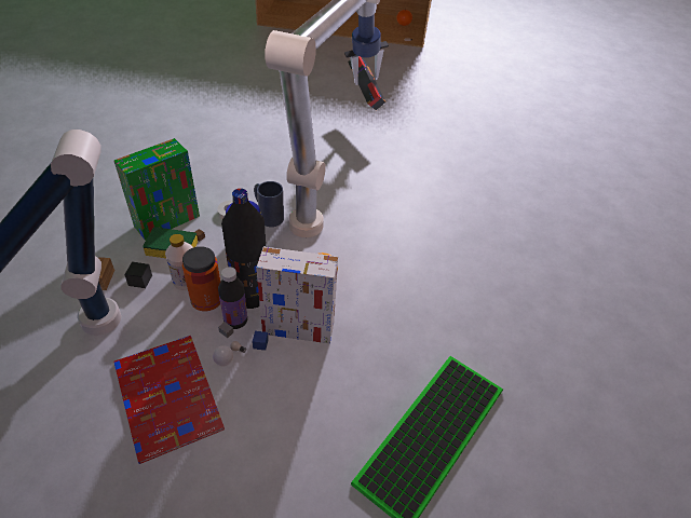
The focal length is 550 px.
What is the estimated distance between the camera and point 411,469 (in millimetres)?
1018

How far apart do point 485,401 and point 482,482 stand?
16.3 centimetres

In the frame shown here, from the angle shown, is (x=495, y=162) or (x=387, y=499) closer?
(x=387, y=499)

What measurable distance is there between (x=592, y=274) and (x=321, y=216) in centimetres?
71.9

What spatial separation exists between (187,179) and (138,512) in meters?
0.770

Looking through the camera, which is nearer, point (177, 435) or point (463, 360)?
point (177, 435)

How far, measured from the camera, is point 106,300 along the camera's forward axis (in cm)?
119.8

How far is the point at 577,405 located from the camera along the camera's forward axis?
1149 millimetres

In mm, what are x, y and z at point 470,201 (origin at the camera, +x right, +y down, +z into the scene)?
(362, -168, 1592)

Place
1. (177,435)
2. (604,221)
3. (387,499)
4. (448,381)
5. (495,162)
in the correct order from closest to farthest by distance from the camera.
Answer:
(387,499) < (177,435) < (448,381) < (604,221) < (495,162)

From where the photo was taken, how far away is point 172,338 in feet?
3.968

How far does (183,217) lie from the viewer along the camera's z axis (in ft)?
4.746

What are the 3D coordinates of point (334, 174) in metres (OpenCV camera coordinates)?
(-0.034, -0.254, 1.644)

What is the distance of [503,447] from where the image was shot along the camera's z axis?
1.076m

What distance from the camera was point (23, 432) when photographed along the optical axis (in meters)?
1.044

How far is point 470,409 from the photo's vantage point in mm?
1110

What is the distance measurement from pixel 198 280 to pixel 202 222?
329 millimetres

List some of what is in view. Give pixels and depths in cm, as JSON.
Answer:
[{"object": "ball", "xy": [222, 355], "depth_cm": 114.0}, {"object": "jar", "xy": [202, 277], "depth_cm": 117.7}, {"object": "box", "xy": [297, 294], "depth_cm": 111.1}, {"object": "bottle", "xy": [244, 243], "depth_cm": 112.3}]
